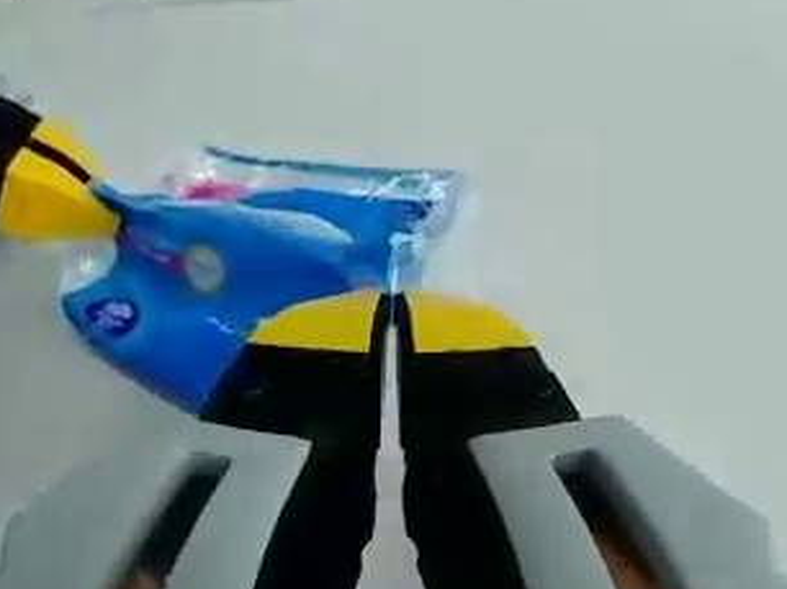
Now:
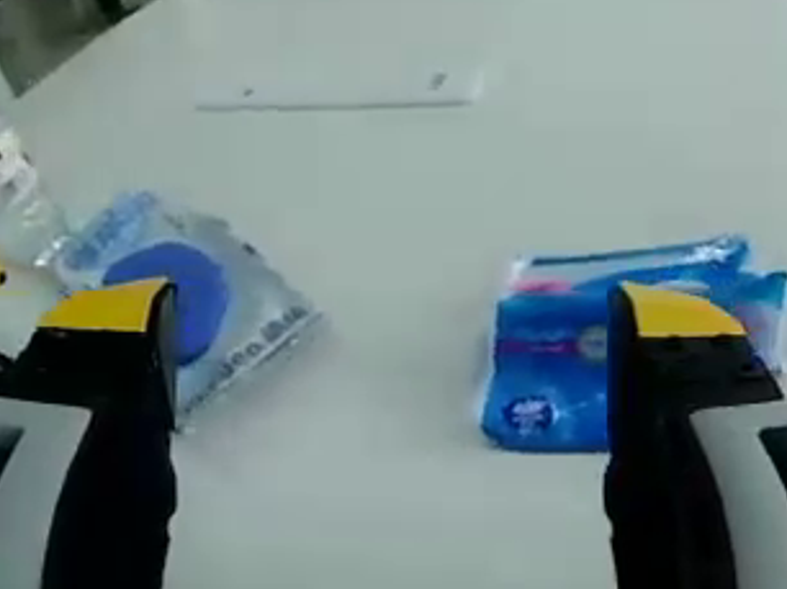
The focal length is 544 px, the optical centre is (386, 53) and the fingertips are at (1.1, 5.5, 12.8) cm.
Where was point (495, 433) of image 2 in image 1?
[80, 326]
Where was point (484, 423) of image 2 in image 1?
[69, 312]
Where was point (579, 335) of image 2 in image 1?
[187, 252]
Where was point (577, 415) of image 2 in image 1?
[156, 332]
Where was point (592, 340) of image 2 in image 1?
[197, 261]
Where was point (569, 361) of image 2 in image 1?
[174, 276]
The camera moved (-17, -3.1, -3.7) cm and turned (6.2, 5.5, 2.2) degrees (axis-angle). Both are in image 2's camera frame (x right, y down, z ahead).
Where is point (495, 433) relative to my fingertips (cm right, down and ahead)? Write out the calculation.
Same point in image 1: (80, 326)
Lens distortion: too large to triangulate
Depth ~ 18.0 cm
Right of the camera ~ 4.5 cm
Down from the camera ~ 15.6 cm
From the fingertips = (right, down, depth) - fingertips = (4.5, 15.6, 18.0) - (1.1, 5.5, 12.8) = (3.4, 10.1, 5.2) cm
Is that point where the fingertips would close? no
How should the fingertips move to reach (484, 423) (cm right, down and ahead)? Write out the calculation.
Same point in image 1: (69, 312)
Lens distortion: too large to triangulate
Depth ~ 18.3 cm
Right of the camera ~ 4.0 cm
Down from the camera ~ 15.2 cm
From the fingertips = (right, down, depth) - fingertips = (4.0, 15.2, 18.3) - (1.1, 5.5, 12.8) = (2.9, 9.7, 5.5) cm
Is that point where the fingertips would close? no
